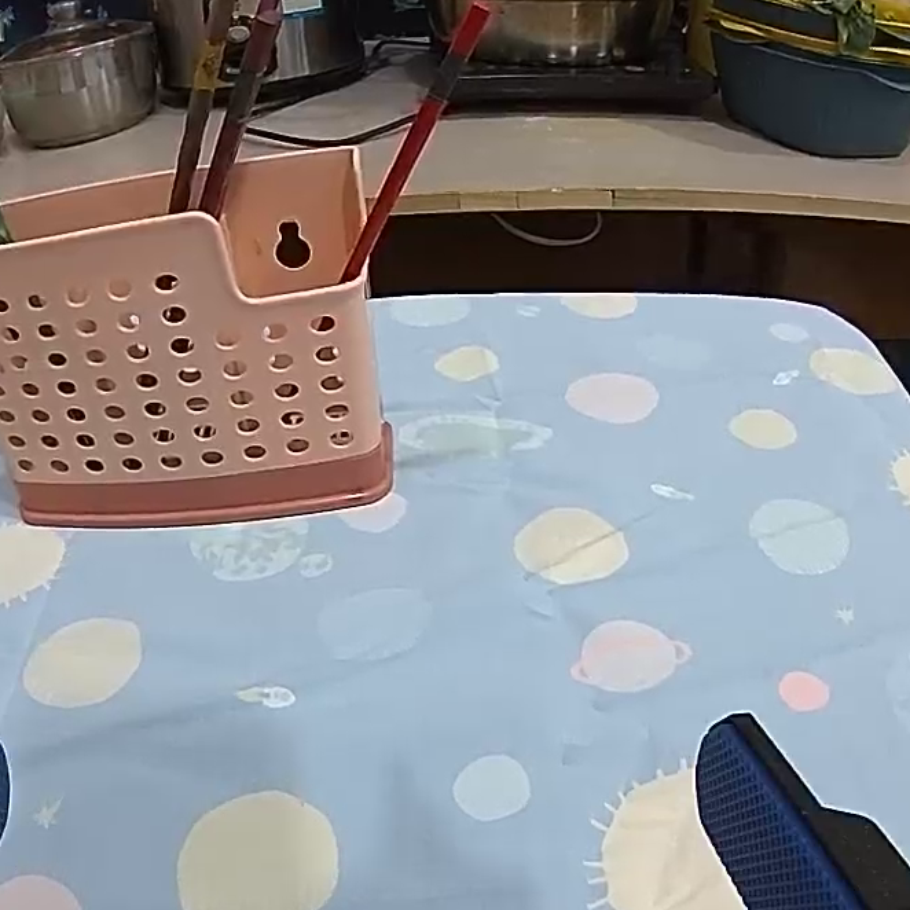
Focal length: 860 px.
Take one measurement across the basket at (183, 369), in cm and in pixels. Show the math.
Actual span ~ 15.9 cm
Edges: (136, 178), (181, 524)
Span in the image = sqrt((181 - 136)**2 + (524 - 178)**2) = 349 px
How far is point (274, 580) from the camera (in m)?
0.352
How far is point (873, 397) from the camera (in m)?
0.400
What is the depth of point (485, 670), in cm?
30.2
